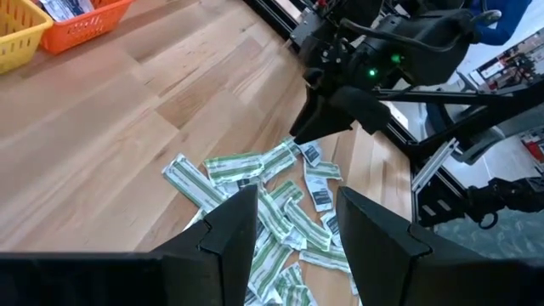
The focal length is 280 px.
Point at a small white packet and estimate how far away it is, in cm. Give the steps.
Position in the image: (182, 173)
Opposite edges: (185, 194), (203, 175)
Apparent span = √((203 - 185)² + (194 - 175)²) = 26 px
True span ≈ 3.1 cm
Distance = focal length · true span / apparent span = 280 · 3.1 / 26 = 33.4 cm
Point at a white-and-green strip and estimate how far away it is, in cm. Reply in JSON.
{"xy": [318, 236], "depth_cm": 38.3}
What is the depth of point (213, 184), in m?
0.327
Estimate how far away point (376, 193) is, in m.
0.535
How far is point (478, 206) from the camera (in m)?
0.741
